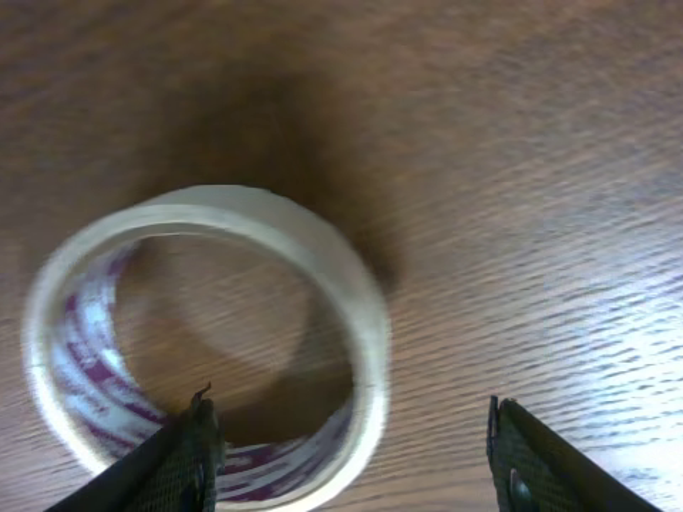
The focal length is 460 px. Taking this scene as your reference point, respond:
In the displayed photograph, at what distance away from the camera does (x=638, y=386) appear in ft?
0.423

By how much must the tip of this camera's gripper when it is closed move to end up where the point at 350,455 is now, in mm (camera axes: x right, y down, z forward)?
(-1, 16, 22)

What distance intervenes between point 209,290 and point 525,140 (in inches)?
3.73

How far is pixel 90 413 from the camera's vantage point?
5.06 inches

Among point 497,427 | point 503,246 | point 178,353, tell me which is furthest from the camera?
point 178,353

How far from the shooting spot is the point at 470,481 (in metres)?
0.146

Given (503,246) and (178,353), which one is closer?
(503,246)

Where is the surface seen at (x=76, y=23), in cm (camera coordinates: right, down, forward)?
(-6.6, -5.8, 11.5)

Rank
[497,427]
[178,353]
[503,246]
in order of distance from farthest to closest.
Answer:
[178,353], [503,246], [497,427]

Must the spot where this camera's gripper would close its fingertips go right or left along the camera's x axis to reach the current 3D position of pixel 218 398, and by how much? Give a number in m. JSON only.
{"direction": "left", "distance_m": 0.041}

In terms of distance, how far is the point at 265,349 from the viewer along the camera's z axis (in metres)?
0.139

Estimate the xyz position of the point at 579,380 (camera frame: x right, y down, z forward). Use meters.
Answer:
(0.069, 0.036, 0.131)

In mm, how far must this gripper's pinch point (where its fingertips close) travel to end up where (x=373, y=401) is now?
17

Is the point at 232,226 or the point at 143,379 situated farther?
the point at 143,379

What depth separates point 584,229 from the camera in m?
0.117

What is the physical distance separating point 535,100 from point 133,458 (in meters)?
0.111

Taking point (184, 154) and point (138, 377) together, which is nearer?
point (184, 154)

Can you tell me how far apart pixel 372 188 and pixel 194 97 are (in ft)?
0.166

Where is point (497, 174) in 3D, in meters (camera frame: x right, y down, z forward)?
(0.040, -0.021, 0.115)

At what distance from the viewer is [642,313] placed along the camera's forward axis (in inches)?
4.81

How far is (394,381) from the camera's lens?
0.452ft

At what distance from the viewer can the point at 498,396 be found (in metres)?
0.135

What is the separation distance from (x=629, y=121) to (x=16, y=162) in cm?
16.0

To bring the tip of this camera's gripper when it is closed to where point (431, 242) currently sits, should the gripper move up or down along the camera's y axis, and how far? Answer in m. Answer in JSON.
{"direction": "up", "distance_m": 0.038}

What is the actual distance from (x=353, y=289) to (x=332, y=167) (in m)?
0.033

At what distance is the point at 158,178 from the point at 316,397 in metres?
0.078

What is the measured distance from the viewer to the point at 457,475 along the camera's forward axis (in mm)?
146
